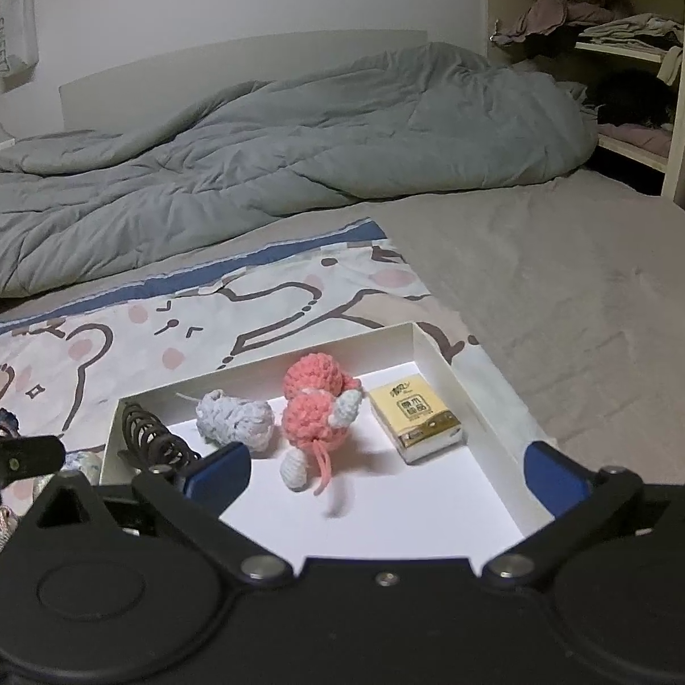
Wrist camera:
The width of the packet is 5.6 centimeters.
The range from the camera to the packet is 35.3 centimeters.
